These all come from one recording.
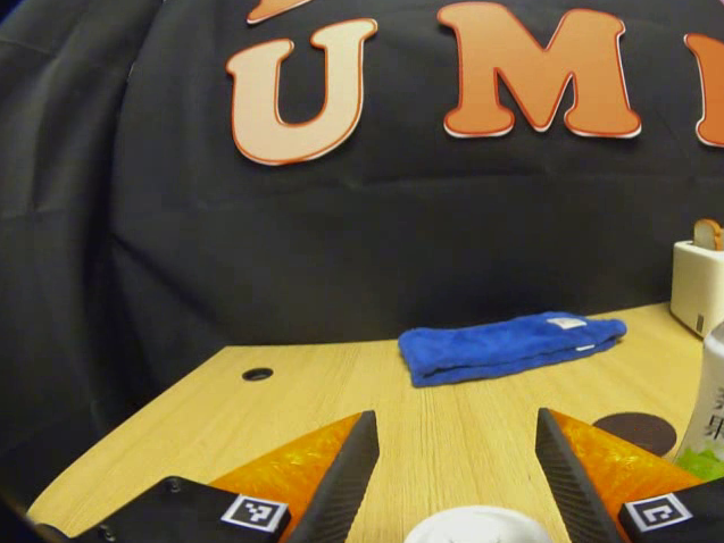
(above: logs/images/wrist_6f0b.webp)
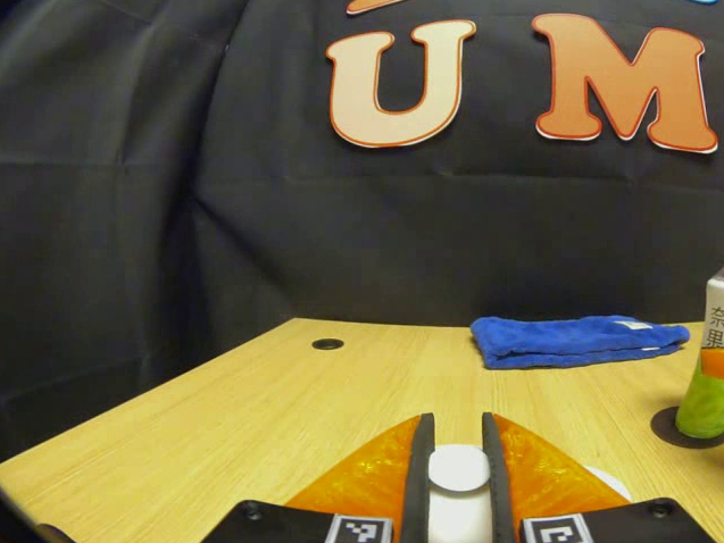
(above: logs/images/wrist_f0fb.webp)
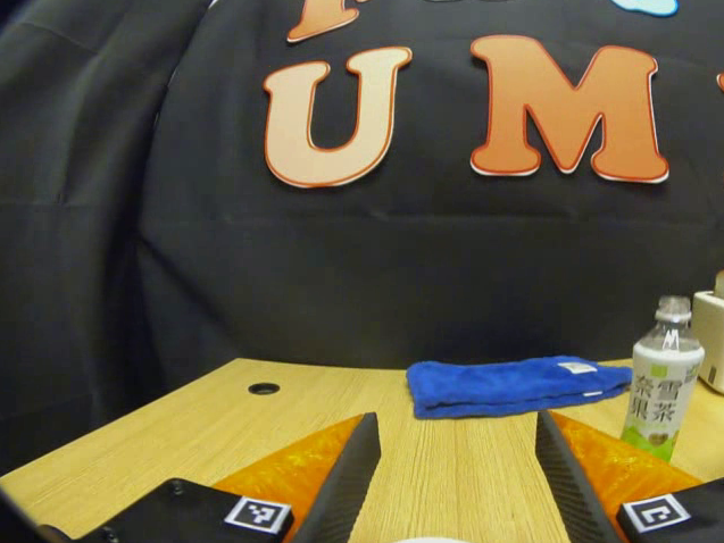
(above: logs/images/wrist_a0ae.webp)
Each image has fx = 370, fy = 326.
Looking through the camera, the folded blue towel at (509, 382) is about 19.7 inches away.
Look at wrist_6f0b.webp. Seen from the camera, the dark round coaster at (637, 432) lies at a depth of 10.6 inches.
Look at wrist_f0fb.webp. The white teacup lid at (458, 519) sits 3.1 inches from the camera.
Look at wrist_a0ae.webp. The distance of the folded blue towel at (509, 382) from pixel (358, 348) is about 12.2 inches.
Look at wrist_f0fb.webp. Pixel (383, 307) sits 29.5 inches from the camera.
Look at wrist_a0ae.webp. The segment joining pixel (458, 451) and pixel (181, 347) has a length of 28.6 inches.
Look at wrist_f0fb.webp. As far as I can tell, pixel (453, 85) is 24.3 inches from the camera.
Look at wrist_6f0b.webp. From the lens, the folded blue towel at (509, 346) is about 20.3 inches away.
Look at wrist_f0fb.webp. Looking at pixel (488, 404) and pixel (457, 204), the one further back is pixel (457, 204).
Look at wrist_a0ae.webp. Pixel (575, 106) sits 19.9 inches from the camera.
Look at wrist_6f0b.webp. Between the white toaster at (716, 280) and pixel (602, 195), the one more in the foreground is the white toaster at (716, 280).
